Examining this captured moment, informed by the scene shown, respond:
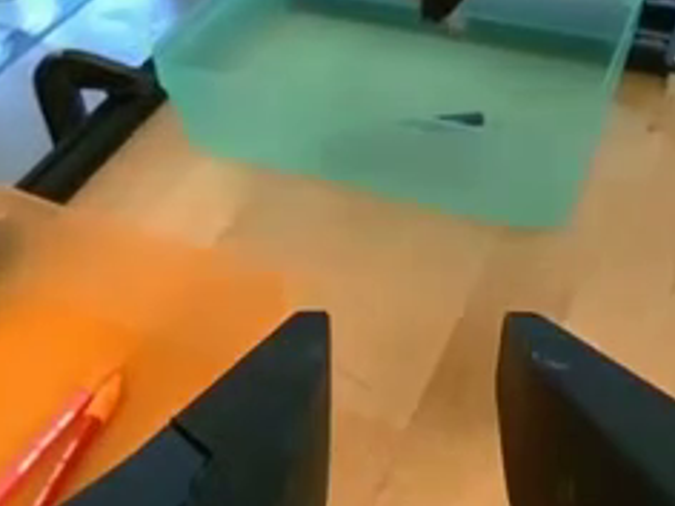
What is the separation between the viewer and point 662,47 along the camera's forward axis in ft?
1.927

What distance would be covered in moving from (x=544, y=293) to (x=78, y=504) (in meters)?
0.426

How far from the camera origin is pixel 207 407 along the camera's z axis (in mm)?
80

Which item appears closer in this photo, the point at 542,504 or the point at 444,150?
the point at 542,504

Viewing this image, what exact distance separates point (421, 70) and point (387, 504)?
0.316 m

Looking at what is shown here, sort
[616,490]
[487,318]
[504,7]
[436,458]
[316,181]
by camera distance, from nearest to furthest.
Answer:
[616,490] → [436,458] → [487,318] → [316,181] → [504,7]

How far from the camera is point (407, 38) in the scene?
63.7 centimetres

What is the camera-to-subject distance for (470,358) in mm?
445

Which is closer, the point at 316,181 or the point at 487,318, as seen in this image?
the point at 487,318

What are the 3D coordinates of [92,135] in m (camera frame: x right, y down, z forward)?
(-0.152, -0.073, 0.572)

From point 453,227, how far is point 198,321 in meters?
0.155

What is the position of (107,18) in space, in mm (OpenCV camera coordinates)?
(-640, -652, 2537)

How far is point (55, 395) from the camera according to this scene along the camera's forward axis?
1.449 ft

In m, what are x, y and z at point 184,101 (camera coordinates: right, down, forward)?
(-0.091, -0.091, 0.550)

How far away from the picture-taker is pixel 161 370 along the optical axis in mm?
449

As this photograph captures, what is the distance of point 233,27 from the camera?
60.8 cm

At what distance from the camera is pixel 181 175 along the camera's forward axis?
1.826 feet

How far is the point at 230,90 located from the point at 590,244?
21.8 cm

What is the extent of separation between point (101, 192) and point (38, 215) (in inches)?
4.08

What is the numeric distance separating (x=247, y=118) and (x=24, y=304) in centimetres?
16.3

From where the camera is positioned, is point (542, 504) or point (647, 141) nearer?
point (542, 504)

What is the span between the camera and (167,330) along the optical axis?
454 mm

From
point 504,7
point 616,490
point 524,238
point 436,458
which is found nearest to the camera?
point 616,490
